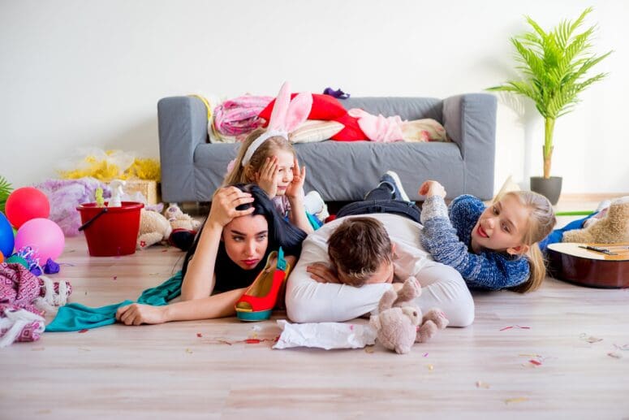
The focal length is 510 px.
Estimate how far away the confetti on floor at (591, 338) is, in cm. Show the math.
Edge pixels: (579, 335), (602, 340)
Actual span ≈ 5.5 cm
Apparent span = sqrt((602 - 579)^2 + (340 - 335)^2) = 24 px
Distance = focal length * actual span / apparent span = 510 * 5.5 / 24 = 116.9 cm
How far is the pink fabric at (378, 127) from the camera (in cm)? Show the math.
Edge pixels: (347, 112), (403, 122)
Actual span ≈ 36.9 cm
Apparent span = sqrt((403 - 347)^2 + (122 - 112)^2) = 57 px
Distance = focal length * actual span / apparent span = 510 * 36.9 / 57 = 330.2 cm
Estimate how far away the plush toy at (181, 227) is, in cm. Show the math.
Edge pixels: (162, 212), (195, 236)
Actual span ≈ 19.5 cm
Apparent span = sqrt((195 - 162)^2 + (236 - 212)^2) = 41 px
Distance = focal length * actual span / apparent span = 510 * 19.5 / 41 = 242.6 cm
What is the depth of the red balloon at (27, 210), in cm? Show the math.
Edge pixels: (5, 214), (48, 197)
Actual span ≈ 19.7 cm
Apparent span = sqrt((48 - 5)^2 + (214 - 197)^2) = 46 px
Distance = focal length * actual span / apparent span = 510 * 19.7 / 46 = 218.4 cm
